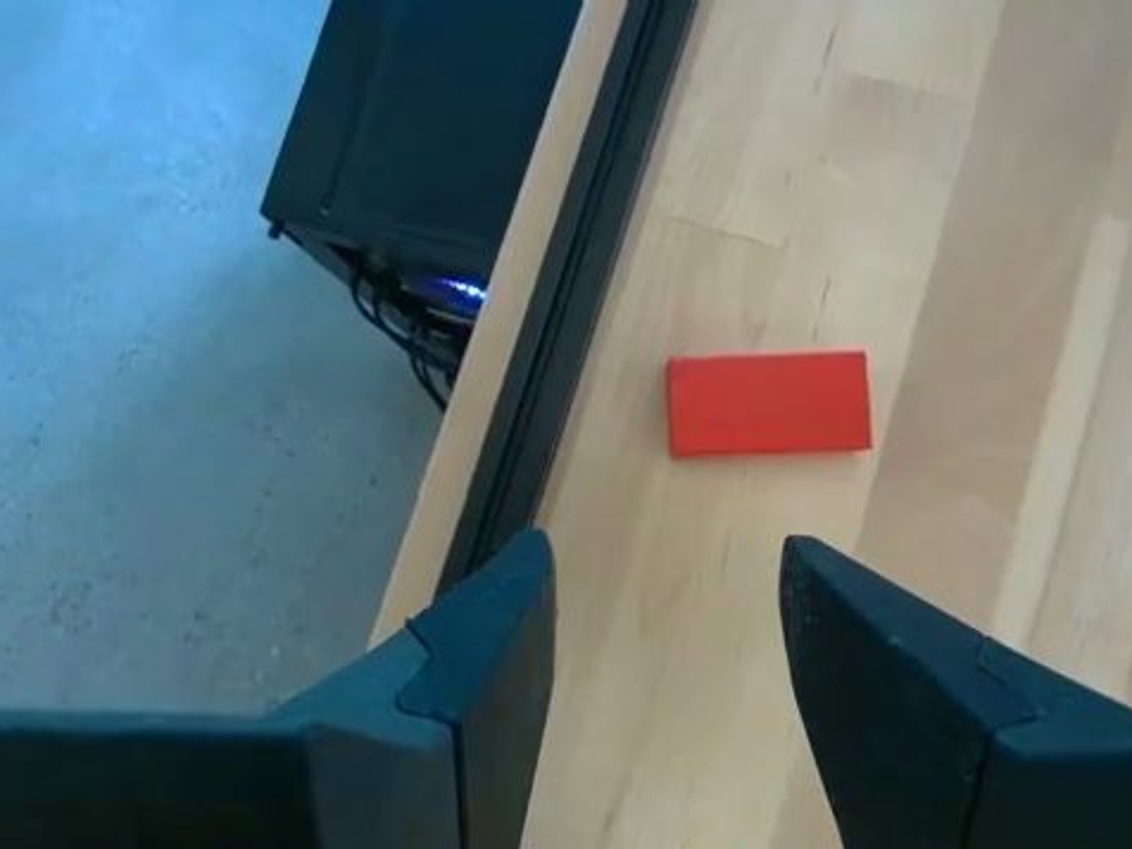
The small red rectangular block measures 0.032 metres across.
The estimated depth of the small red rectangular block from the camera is 0.234 metres.
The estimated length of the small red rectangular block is 0.061 metres.
